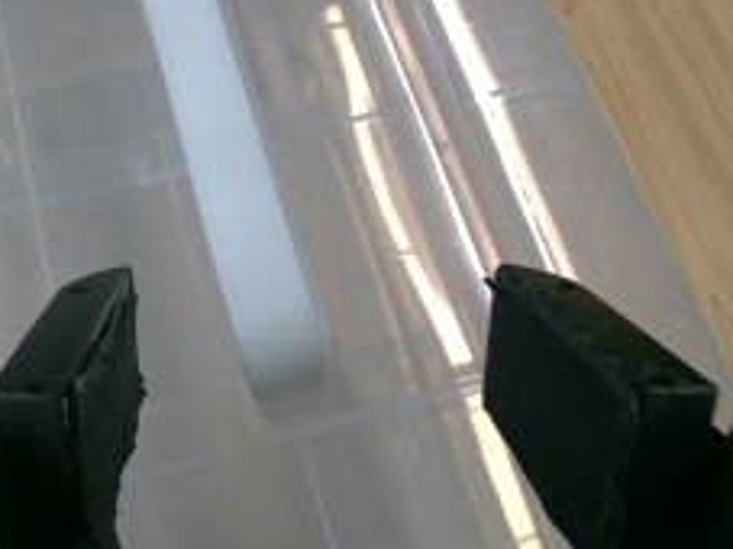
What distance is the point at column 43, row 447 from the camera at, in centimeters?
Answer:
6.5 centimeters
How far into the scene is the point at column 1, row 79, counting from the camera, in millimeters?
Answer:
338 millimeters
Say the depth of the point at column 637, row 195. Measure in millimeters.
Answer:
386 millimeters
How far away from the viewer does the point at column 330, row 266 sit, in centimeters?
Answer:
34.0 centimeters
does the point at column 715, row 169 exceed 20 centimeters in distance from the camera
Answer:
Yes
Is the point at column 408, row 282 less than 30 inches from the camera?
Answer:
Yes
